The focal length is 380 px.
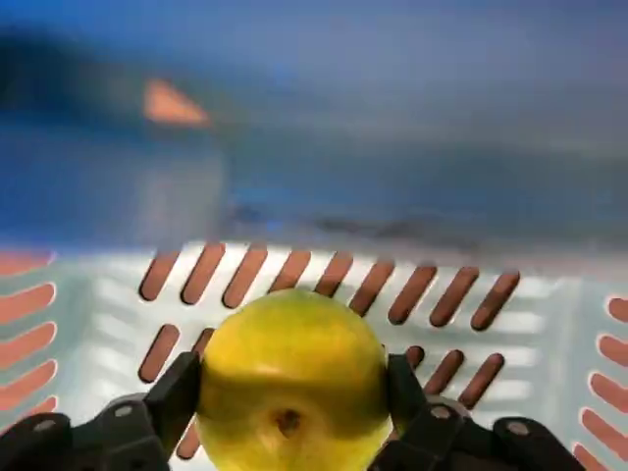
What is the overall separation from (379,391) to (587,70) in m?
0.177

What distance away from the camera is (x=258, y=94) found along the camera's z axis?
0.182 m

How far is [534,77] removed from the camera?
0.180 meters

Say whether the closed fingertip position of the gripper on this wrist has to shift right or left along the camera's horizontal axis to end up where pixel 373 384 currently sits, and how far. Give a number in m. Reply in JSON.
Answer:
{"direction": "right", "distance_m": 0.028}

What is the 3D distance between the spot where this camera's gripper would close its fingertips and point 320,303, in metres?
0.030

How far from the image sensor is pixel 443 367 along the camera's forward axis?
20.5 centimetres

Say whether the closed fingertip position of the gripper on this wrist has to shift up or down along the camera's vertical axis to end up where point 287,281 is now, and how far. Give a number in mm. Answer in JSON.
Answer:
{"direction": "up", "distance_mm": 30}

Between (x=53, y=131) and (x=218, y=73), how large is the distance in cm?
8.7

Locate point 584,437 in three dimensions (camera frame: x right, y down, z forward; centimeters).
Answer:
(13.0, 9.5, 18.2)

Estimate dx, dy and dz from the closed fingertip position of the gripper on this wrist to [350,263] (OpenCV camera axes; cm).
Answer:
(2.6, -3.9, 3.9)

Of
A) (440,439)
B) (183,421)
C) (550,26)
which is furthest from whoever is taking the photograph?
(550,26)

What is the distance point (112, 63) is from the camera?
0.594 feet

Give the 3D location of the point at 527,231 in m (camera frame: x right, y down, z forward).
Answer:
(0.107, -0.005, 0.192)

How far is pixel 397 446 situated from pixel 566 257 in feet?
0.531

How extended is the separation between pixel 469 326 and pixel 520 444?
0.118m

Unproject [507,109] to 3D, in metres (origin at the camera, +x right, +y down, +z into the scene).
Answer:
(0.093, -0.064, 0.183)

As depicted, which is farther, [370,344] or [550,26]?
[550,26]

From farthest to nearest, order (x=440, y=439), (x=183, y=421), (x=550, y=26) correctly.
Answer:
(x=550, y=26)
(x=183, y=421)
(x=440, y=439)

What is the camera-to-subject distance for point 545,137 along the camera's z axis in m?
0.185

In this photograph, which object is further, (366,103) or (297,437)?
(366,103)

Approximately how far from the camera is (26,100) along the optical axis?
0.604ft

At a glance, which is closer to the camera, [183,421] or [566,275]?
[183,421]

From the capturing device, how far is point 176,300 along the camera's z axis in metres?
0.199

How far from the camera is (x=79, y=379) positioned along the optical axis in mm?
199

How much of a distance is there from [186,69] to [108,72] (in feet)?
0.125

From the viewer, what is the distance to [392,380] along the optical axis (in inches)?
5.04

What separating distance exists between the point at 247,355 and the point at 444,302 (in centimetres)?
11.4
